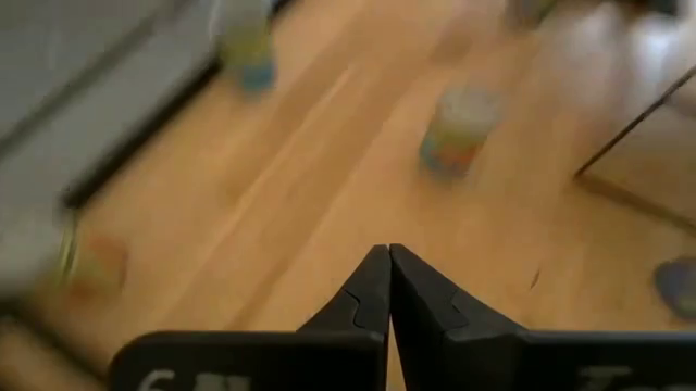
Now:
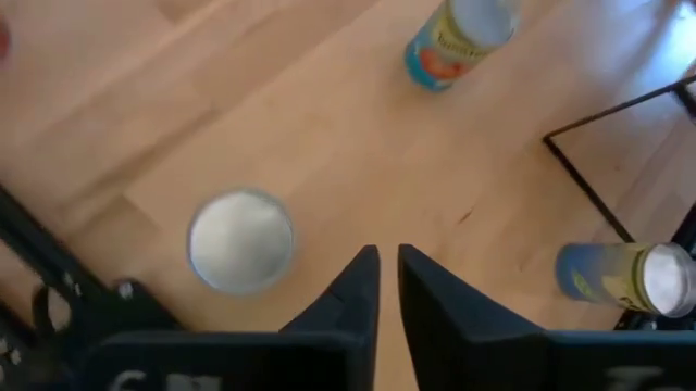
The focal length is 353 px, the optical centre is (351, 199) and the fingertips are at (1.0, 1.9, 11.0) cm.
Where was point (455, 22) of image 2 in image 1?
[450, 123]
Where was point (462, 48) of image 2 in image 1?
[465, 138]
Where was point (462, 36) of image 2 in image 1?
[461, 130]
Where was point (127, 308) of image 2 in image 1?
out of view
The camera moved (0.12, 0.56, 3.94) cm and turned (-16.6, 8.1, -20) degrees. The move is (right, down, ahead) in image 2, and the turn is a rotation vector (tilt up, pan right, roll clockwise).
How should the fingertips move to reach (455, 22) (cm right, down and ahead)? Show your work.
Same point in image 1: (450, 123)
Lens distortion: small, but the shift is too small to rely on once the turn is undone
Estimated depth ≈ 29.6 cm
Right of the camera ≈ 8.8 cm
Down from the camera ≈ -15.0 cm
From the fingertips = (right, down, depth) - fingertips = (8.8, -15.0, 29.6) - (1.0, 1.9, 11.0) = (7.8, -16.9, 18.6) cm
Between the fingers? no
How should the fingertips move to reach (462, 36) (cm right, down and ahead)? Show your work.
Same point in image 1: (461, 130)
Lens distortion: small, but the shift is too small to rely on once the turn is undone
Estimated depth ≈ 30.0 cm
Right of the camera ≈ 9.6 cm
Down from the camera ≈ -14.0 cm
From the fingertips = (right, down, depth) - fingertips = (9.6, -14.0, 30.0) - (1.0, 1.9, 11.0) = (8.6, -15.9, 19.0) cm
Between the fingers? no
